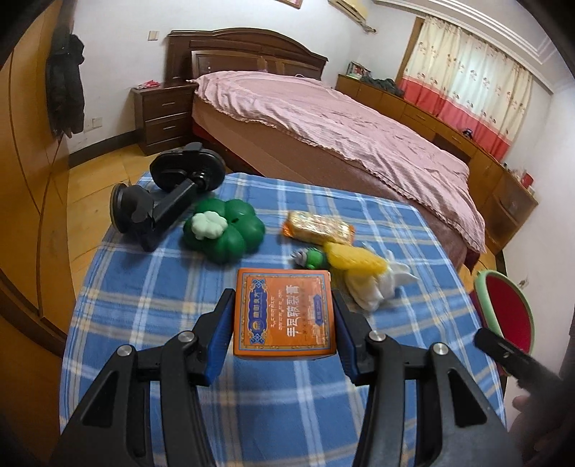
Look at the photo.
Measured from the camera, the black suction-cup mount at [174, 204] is 22.9 cm away.
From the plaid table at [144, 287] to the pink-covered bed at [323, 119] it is 111.7 cm.
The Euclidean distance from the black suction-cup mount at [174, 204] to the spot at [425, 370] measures 26.2 cm.
